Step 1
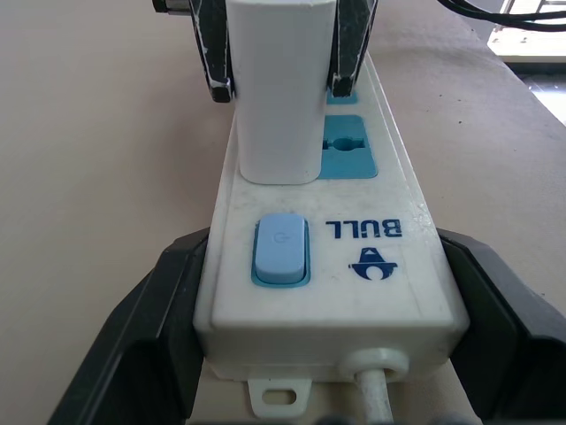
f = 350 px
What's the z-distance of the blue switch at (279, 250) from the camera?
8.1 centimeters.
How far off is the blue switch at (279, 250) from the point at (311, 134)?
3.0 centimeters.
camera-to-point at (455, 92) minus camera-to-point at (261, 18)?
13.3 centimeters.
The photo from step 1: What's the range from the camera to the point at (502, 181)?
14.8 centimeters.
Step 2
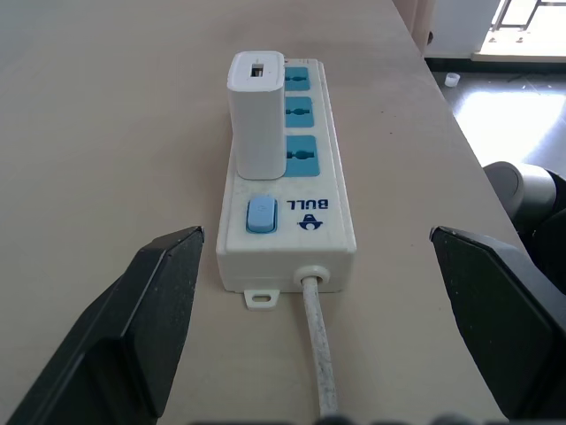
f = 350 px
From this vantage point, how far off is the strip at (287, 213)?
15.4 centimeters.
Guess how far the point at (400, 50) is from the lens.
34.7 centimeters.
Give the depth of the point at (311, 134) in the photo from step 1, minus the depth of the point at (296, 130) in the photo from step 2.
-10.6 centimeters.
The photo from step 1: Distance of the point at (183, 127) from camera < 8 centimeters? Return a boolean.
False
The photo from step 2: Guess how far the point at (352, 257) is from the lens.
14.4 centimeters.
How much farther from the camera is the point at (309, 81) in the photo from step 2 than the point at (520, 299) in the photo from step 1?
16.6 centimeters.
